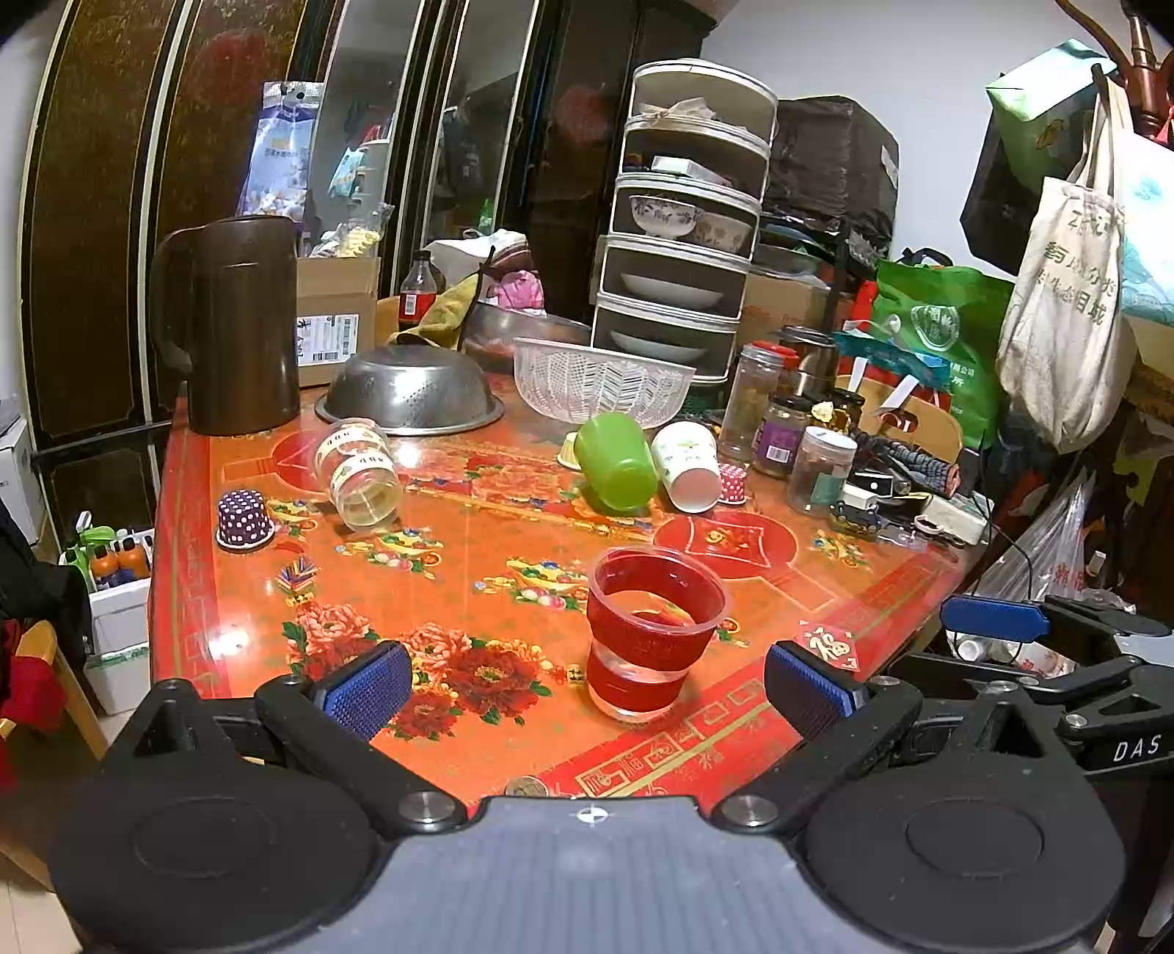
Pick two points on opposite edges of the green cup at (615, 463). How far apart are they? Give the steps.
Physical span ≈ 6.7 cm
Edges: (582, 472), (652, 455)
Apparent span = √((652 - 582)² + (472 - 455)²) = 72 px
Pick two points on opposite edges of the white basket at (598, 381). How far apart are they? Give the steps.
Physical span ≈ 21.2 cm
Edges: (513, 373), (680, 404)
Apparent span = √((680 - 513)² + (404 - 373)²) = 170 px
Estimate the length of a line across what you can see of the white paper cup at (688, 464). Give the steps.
Physical span ≈ 9.9 cm
Edges: (675, 422), (704, 512)
Apparent span = √((704 - 675)² + (512 - 422)²) = 95 px
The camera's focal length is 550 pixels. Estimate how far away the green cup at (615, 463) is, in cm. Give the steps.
Depth = focal length × physical span / apparent span = 550 × 6.7 / 72 = 51.2 cm
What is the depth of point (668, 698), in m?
0.29
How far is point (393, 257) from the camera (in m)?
1.19
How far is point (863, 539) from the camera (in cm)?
55.2
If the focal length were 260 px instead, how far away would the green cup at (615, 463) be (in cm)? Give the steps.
Depth = focal length × physical span / apparent span = 260 × 6.7 / 72 = 24.2 cm
